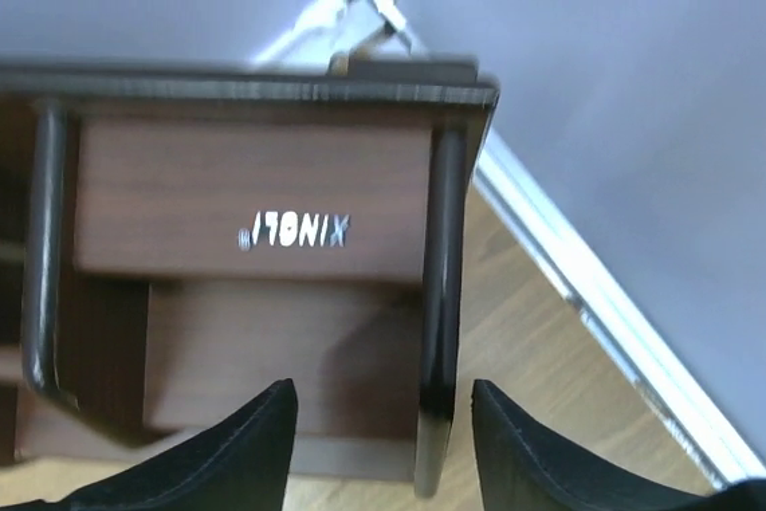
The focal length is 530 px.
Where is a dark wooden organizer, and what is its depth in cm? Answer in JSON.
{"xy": [168, 322], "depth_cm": 17.9}
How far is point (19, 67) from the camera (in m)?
0.127
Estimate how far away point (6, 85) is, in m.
0.127
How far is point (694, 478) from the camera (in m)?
0.254
